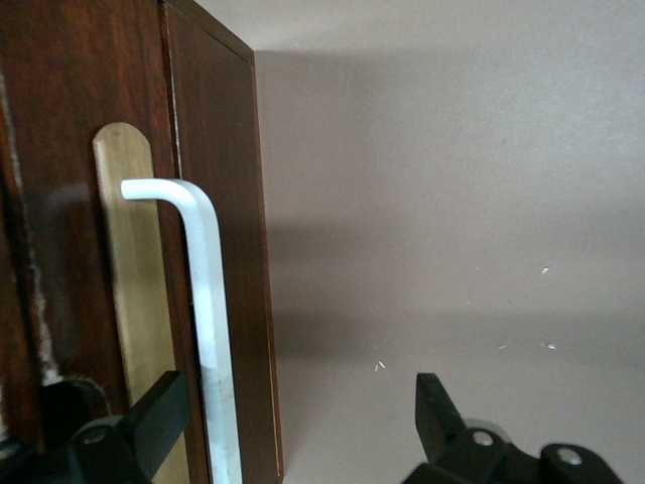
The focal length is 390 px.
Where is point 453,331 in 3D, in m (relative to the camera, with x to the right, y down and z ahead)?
(0.094, 0.063, 0.287)

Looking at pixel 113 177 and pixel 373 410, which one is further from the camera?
pixel 373 410

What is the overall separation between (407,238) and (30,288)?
0.738 ft

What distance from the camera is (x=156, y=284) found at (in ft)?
0.53

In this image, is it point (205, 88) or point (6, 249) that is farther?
point (205, 88)

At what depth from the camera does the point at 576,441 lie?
0.922 feet

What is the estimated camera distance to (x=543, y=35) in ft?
0.80

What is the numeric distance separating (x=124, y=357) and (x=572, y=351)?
281 mm

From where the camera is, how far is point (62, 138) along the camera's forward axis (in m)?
0.12

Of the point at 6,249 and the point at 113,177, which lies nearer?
the point at 6,249

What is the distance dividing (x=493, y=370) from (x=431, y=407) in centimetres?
18.6

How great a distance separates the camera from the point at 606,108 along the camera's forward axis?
9.57 inches

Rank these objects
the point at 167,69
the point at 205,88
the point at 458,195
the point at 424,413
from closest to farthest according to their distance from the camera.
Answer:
the point at 424,413 < the point at 167,69 < the point at 205,88 < the point at 458,195

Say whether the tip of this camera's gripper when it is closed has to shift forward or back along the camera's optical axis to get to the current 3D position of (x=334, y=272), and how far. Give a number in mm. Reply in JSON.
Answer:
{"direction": "forward", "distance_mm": 135}

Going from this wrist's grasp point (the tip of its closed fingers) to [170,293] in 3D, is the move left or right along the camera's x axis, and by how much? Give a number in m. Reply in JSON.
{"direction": "left", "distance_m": 0.057}

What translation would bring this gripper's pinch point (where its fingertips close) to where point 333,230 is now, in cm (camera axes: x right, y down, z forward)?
(1.6, -7.4, 12.9)

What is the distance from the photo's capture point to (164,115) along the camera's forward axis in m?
0.17

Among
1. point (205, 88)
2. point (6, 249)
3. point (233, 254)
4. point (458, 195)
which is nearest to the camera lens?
point (6, 249)

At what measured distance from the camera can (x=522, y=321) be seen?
27.5 centimetres

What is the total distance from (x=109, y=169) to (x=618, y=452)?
0.36 meters

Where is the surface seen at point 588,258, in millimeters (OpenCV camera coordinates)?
(176, 8, 260)

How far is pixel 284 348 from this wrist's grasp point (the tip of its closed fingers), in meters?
0.16

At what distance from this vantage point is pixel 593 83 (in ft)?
0.80

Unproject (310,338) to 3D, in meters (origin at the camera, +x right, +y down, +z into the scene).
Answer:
(-0.012, 0.073, 0.313)

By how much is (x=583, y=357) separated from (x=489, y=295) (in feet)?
0.25

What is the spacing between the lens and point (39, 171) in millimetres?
115

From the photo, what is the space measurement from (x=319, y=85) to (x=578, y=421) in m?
0.30
